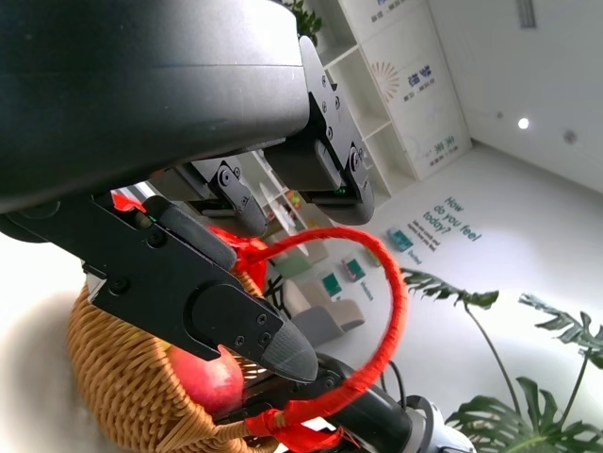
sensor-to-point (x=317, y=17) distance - 3.47 m
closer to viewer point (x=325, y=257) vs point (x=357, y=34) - point (x=357, y=34)
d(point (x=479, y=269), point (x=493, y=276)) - 0.13 m
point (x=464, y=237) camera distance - 3.33 m
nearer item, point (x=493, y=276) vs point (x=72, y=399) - point (x=72, y=399)
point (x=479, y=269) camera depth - 3.04 m
